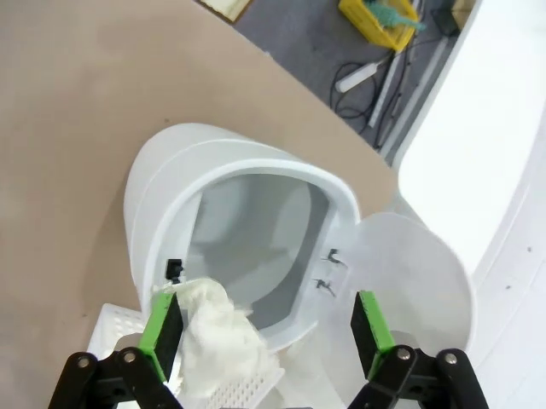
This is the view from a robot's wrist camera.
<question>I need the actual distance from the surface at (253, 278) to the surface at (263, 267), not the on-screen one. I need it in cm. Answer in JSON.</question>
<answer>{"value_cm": 1.3}</answer>
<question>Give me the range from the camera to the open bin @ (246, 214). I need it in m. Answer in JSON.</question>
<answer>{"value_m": 0.289}</answer>
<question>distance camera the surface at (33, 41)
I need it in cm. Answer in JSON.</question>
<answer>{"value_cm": 15.8}</answer>
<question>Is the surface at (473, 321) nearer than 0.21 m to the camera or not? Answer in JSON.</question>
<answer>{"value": true}</answer>
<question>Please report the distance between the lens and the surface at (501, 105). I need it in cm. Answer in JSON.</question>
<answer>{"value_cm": 51.9}</answer>
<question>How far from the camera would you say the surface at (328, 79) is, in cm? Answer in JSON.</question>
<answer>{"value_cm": 129.5}</answer>
